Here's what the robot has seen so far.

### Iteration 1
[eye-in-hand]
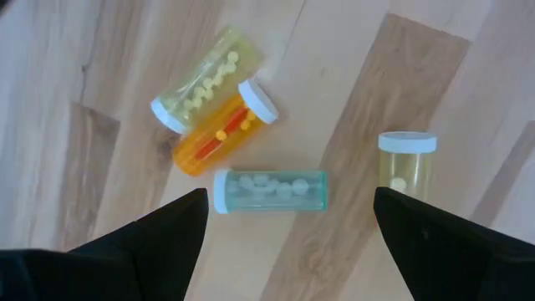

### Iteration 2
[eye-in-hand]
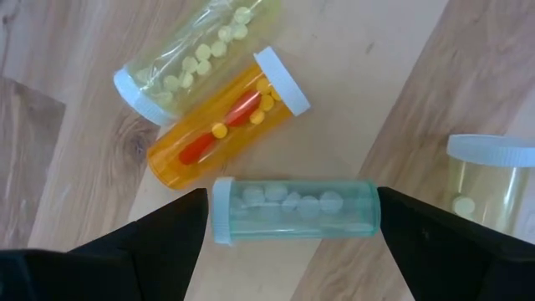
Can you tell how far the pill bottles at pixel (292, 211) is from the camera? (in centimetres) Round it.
Its depth is about 10cm.

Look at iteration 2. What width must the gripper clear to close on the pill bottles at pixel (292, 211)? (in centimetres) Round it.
The pill bottles at pixel (292, 211): about 2cm.

